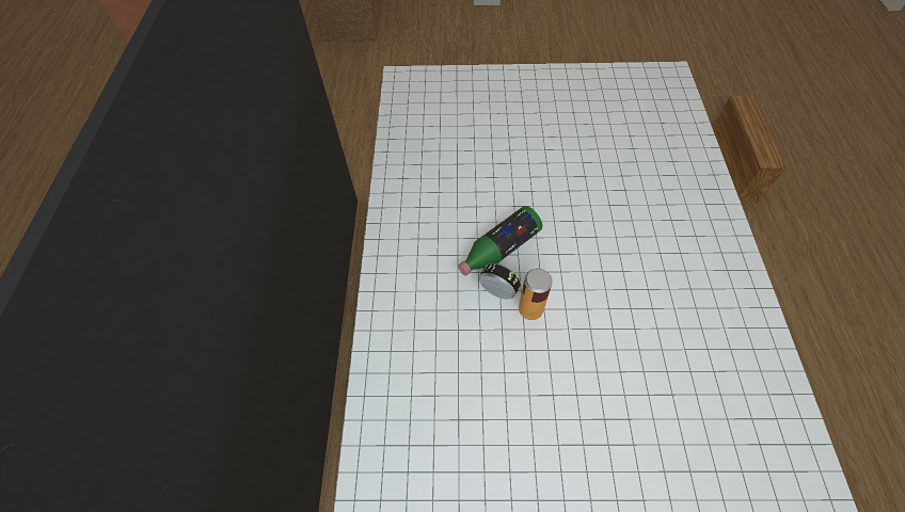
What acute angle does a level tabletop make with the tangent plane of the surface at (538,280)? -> 0°.
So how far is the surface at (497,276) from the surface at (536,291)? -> 0.101 m.
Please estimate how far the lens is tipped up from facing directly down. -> 32°.
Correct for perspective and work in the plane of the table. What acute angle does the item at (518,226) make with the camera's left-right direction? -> 40°.
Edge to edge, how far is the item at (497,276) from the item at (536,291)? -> 0.012 m.
